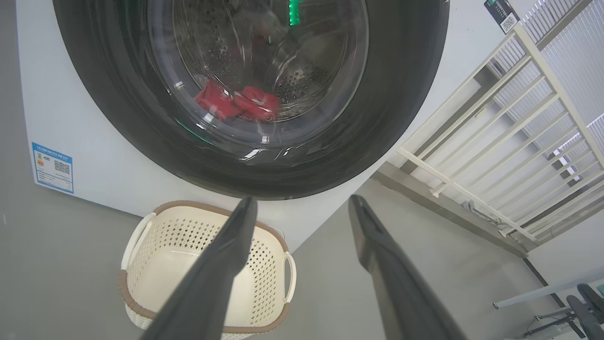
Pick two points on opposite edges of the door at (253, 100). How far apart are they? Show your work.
Physical size ≈ 46.9 cm
Endpoints: (94, 100), (423, 100)
Apparent size = 423 − 94 = 329 px
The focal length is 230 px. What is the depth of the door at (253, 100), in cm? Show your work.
Distance = focal length × physical size / apparent size = 230 × 46.9 / 329 = 32.8 cm
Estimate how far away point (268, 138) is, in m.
0.42
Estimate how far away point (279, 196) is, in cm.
43.6
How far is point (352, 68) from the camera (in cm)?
34.7
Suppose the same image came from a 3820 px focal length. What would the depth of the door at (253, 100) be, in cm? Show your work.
Distance = focal length × physical size / apparent size = 3820 × 46.9 / 329 = 544.6 cm
